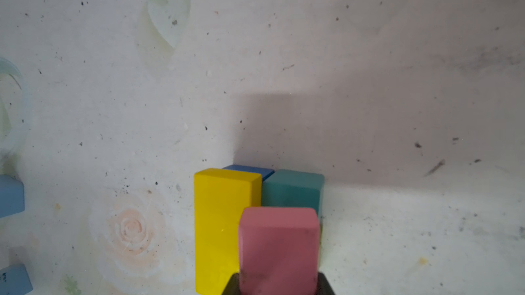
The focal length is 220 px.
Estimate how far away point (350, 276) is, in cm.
13.8
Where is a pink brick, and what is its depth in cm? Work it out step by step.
Location: (278, 232)
Opposite edges: (240, 275), (317, 275)
Apparent size = 317 - 240 = 77 px
Actual size ≈ 2.7 cm
Distance = focal length * actual size / apparent size = 220 * 2.7 / 77 = 7.7 cm
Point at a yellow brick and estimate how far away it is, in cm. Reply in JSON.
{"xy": [227, 191], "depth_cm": 10.1}
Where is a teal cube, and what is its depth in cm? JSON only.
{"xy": [291, 188], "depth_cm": 10.8}
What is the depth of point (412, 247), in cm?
12.5
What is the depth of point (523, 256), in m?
0.11
